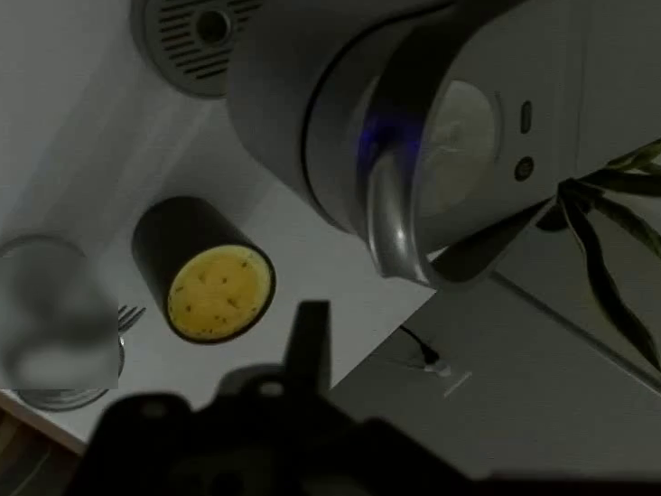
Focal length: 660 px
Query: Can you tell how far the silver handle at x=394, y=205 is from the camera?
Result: 242 mm.
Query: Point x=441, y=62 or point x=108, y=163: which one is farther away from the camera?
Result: Point x=108, y=163.
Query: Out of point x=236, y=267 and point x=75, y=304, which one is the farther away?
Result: Point x=236, y=267.
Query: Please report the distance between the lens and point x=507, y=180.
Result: 311 mm.
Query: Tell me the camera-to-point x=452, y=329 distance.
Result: 1215 mm.
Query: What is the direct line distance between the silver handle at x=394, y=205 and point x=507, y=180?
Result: 93 mm.
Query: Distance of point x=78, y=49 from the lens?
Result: 493 mm.
